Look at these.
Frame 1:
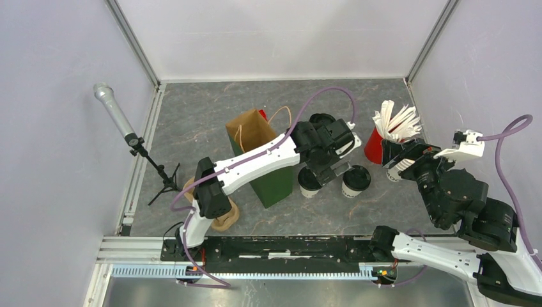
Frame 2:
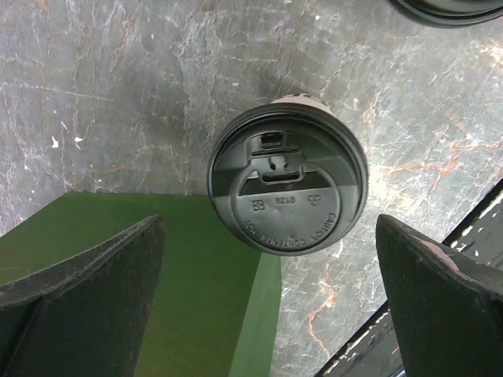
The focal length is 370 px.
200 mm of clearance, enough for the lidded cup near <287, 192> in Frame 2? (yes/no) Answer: yes
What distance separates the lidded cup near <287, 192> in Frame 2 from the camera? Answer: That's 194 mm.
